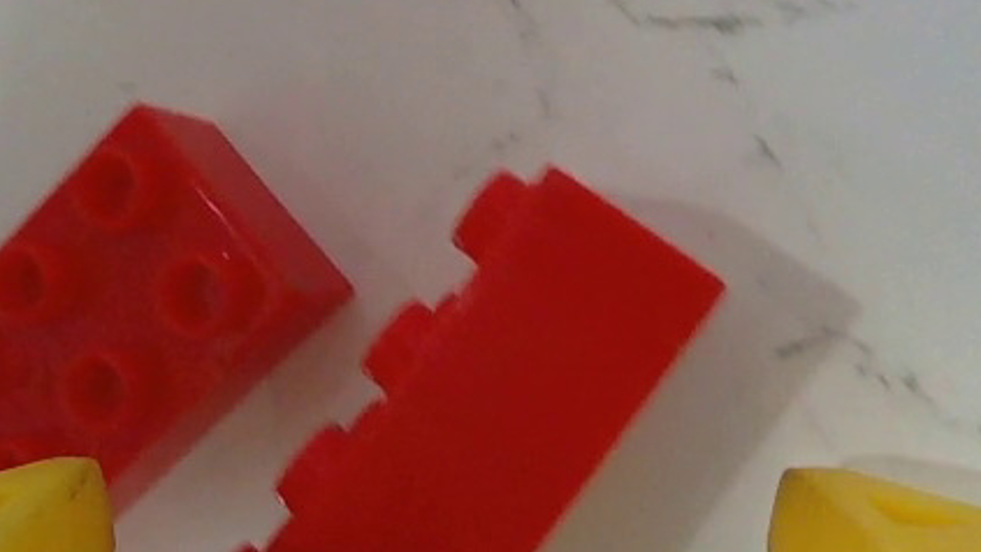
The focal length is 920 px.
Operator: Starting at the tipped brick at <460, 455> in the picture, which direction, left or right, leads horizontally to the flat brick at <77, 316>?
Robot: Left.
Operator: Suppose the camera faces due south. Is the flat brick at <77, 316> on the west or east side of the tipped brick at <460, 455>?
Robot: East.
